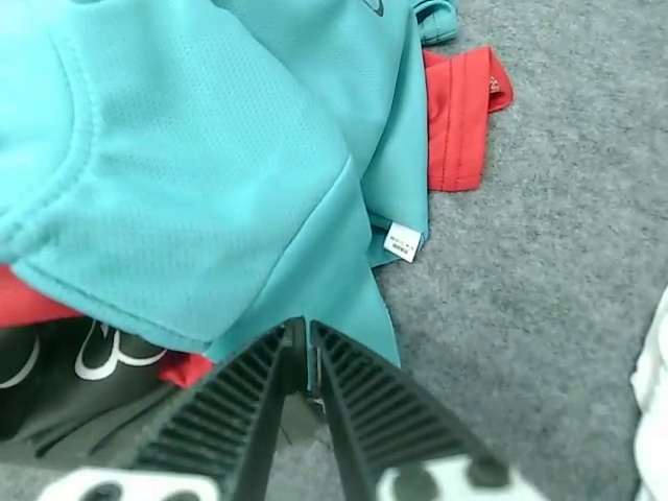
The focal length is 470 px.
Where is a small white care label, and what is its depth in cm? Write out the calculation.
Pixel: (402, 240)
Edges: (387, 235), (416, 248)
Span in the image = sqrt((416 - 387)^2 + (248 - 235)^2) = 32 px
Actual span ≈ 1.3 cm
Distance from the camera = focal length * actual span / span in the image = 470 * 1.3 / 32 = 19.1 cm
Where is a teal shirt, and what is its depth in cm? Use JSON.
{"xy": [205, 156], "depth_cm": 12.0}
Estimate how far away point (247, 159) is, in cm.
12.6
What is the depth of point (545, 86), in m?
0.248
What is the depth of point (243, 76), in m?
0.132
